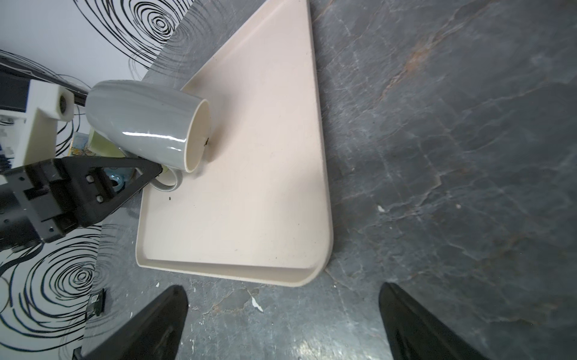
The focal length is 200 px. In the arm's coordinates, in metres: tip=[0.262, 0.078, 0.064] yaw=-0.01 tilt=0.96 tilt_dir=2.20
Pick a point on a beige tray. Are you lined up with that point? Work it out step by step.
Beige tray: at (243, 224)
Going straight down, the gripper lands at: (338, 276)
Error right in the image ≈ -0.100 m
Error up in the image ≈ 0.035 m
Image right, in the arm's axes = (cos(yaw), sin(yaw)) = (cos(-0.01), sin(-0.01)) = (1.000, -0.010)
Image up, in the arm's axes = (-sin(yaw), cos(yaw)) = (0.010, 1.000)
Move = error right × image right + error up × image up = -0.100 × (1.000, -0.010) + 0.035 × (0.010, 1.000) = (-0.100, 0.036) m
New position = tip + move = (0.262, 0.078) + (-0.100, 0.036) = (0.162, 0.114) m
Distance to move = √((-0.100)² + 0.036²) = 0.106 m
Lined up (within 0.02 m)? 0.106 ≥ 0.02, so no
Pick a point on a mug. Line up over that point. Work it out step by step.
Mug: at (155, 120)
Going straight down, the gripper lands at: (338, 276)
Error right in the image ≈ -0.141 m
Error up in the image ≈ 0.124 m
Image right, in the arm's axes = (cos(yaw), sin(yaw)) = (cos(-0.01), sin(-0.01)) = (1.000, -0.010)
Image up, in the arm's axes = (-sin(yaw), cos(yaw)) = (0.010, 1.000)
Move = error right × image right + error up × image up = -0.141 × (1.000, -0.010) + 0.124 × (0.010, 1.000) = (-0.140, 0.125) m
New position = tip + move = (0.262, 0.078) + (-0.140, 0.125) = (0.122, 0.203) m
Distance to move = √((-0.140)² + 0.125²) = 0.188 m
Lined up before the move (within 0.02 m)? 0.188 ≥ 0.02, so no
